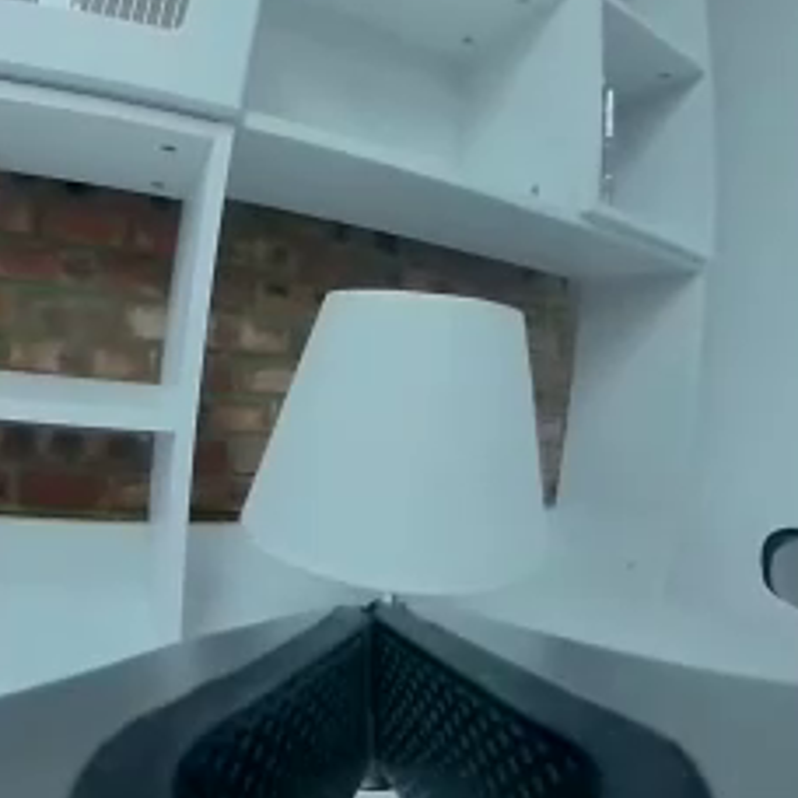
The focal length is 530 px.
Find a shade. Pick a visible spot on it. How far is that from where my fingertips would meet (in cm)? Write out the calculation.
Where the fingertips would meet: at (388, 575), depth ≈ 11.0 cm
Shade: at (397, 474), depth ≈ 28.3 cm
Forward = object depth - fingertip depth = 28.3 - 11.0 = 17.3 cm
Right of the fingertips ≈ 1.6 cm
Down from the fingertips ≈ 2.4 cm
Total distance = √(forward² + right² + down²) = √(17.3² + 1.6² + 2.4²) = 17.5 cm
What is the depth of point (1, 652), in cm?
38.2
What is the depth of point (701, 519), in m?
0.930
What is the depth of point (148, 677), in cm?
7.4
